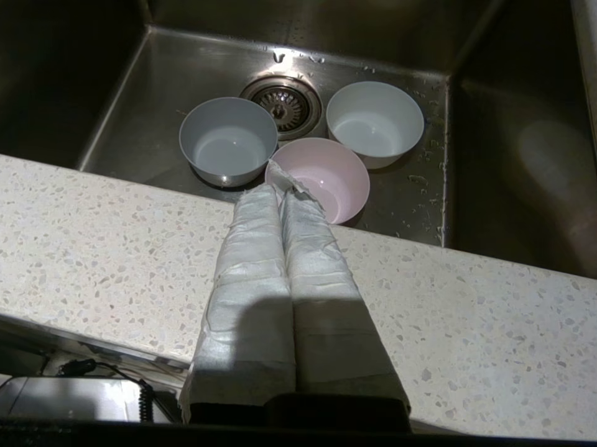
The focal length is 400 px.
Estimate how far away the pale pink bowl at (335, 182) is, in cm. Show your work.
Physical size ≈ 12.1 cm
Edges: (280, 147), (366, 203)
Size in pixels = √((366 - 280)² + (203 - 147)²) = 103 px
Distance = focal length × physical size / size in pixels = 400 × 12.1 / 103 = 47.0 cm
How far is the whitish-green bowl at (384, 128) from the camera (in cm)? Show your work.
Physical size ≈ 12.0 cm
Edges: (340, 88), (409, 150)
Size in pixels = √((409 - 340)² + (150 - 88)²) = 93 px
Distance = focal length × physical size / size in pixels = 400 × 12.0 / 93 = 51.6 cm
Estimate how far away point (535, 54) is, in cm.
37.6
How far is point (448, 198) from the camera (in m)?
0.486
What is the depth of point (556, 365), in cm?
20.1
